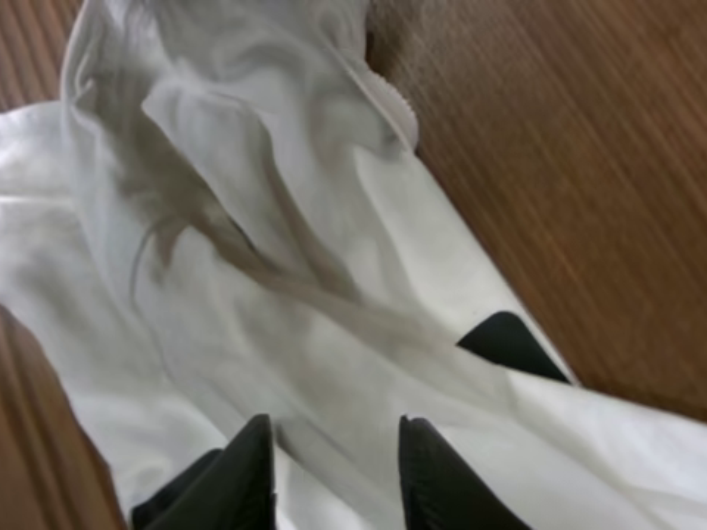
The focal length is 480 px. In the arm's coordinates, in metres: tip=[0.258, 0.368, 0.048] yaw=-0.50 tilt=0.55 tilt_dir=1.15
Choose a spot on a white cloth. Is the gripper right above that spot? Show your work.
White cloth: pixel (199, 218)
Going straight down, the gripper lands at: (354, 404)
Gap right in the picture ≈ -0.049 m
Gap up in the picture ≈ 0.054 m
Picture right, in the arm's axes = (cos(yaw), sin(yaw)) = (cos(-0.50), sin(-0.50)) = (0.878, -0.479)
Picture up, in the arm's axes = (-sin(yaw), cos(yaw)) = (0.479, 0.878)
Move = gap right × picture right + gap up × picture up = -0.049 × (0.878, -0.479) + 0.054 × (0.479, 0.878) = (-0.017, 0.071) m
Goal = tip + move = (0.258, 0.368) + (-0.017, 0.071) = (0.241, 0.439) m
Distance to move = √((-0.017)² + 0.071²) = 0.073 m
Lined up (within 0.02 m)? 0.073 ≥ 0.02, so no
